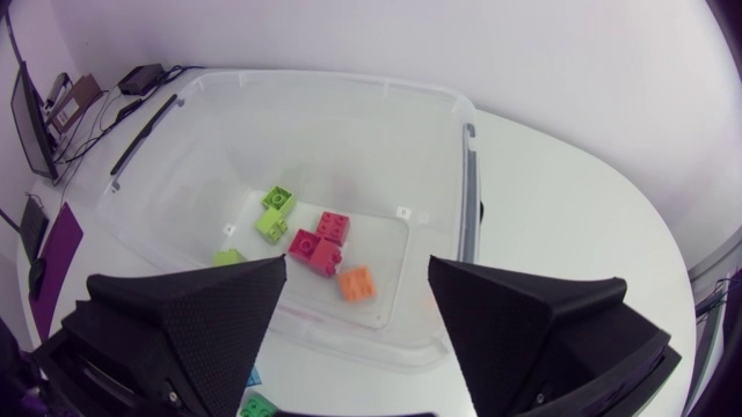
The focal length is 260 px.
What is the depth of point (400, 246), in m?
0.305
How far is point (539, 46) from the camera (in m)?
0.306
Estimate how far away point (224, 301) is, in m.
0.060
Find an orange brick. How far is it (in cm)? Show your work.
Position in the image: (354, 279)
Endpoints: (341, 289), (371, 279)
Apparent size = √((371 − 341)² + (289 − 279)²) = 32 px
True size ≈ 3.2 cm
Distance from the camera = focal length × true size / apparent size = 260 × 3.2 / 32 = 26.0 cm
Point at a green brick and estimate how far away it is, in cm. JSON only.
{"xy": [279, 198], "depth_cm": 32.7}
